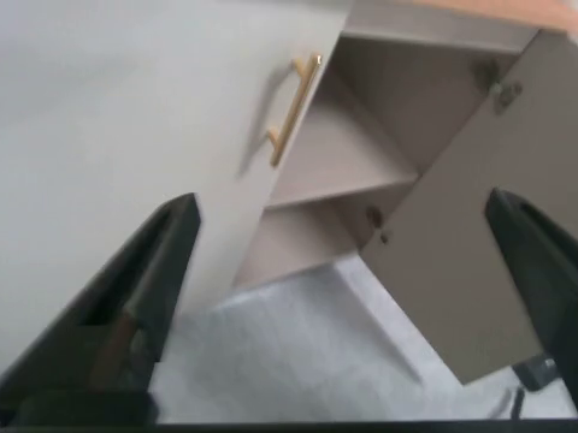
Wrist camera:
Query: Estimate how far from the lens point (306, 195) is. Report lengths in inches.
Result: Approx. 24.7 in.
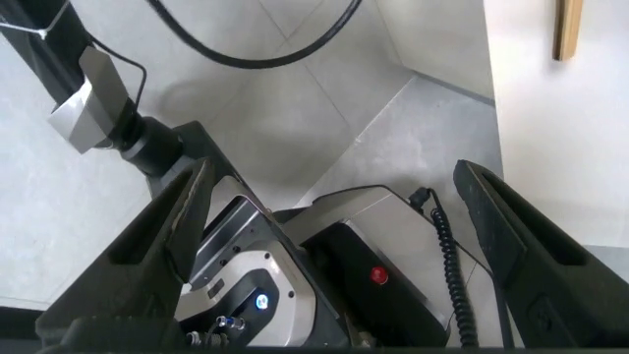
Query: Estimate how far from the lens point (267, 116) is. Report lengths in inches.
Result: Approx. 32.7 in.
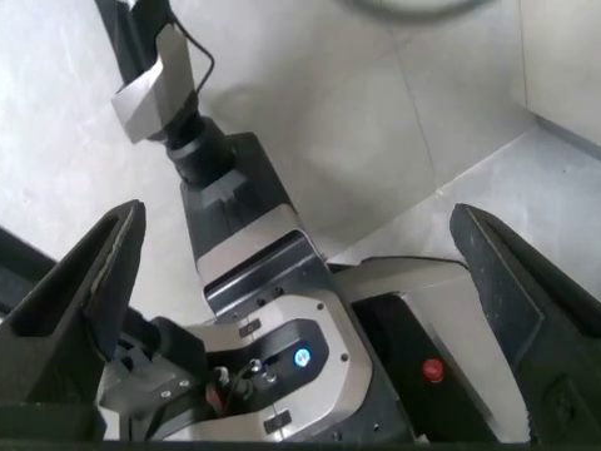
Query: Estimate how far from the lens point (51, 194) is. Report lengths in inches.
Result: Approx. 26.5 in.
